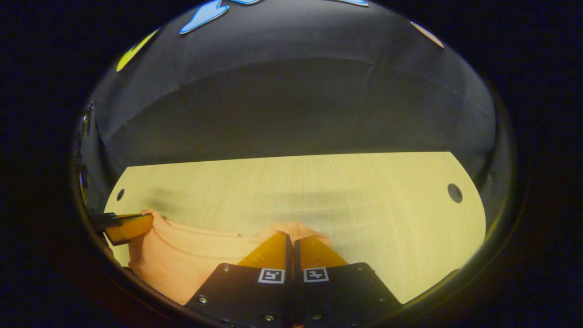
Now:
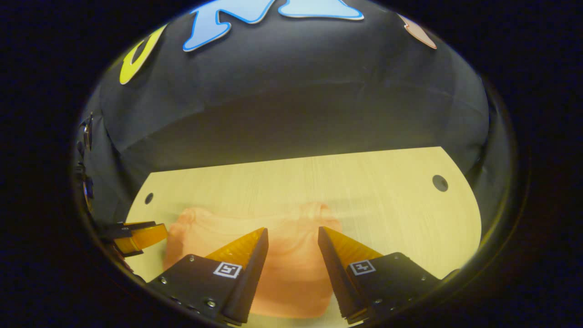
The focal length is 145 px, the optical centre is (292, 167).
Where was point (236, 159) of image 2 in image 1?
[212, 154]
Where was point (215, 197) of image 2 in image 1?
[182, 198]
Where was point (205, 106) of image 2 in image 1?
[182, 89]
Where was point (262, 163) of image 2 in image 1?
[242, 161]
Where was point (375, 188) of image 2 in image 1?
[383, 198]
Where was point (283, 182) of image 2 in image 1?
[264, 185]
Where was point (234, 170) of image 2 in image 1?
[209, 167]
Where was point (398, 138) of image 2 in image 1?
[406, 138]
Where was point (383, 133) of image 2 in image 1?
[390, 131]
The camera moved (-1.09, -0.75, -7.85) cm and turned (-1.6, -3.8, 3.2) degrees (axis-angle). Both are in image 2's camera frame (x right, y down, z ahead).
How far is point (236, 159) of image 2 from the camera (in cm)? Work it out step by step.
In image 1: (212, 154)
Lens distortion: too large to triangulate
Depth ≈ 40.9 cm
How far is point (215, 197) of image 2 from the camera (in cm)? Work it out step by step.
In image 1: (182, 198)
Lens distortion: too large to triangulate
Depth ≈ 33.2 cm
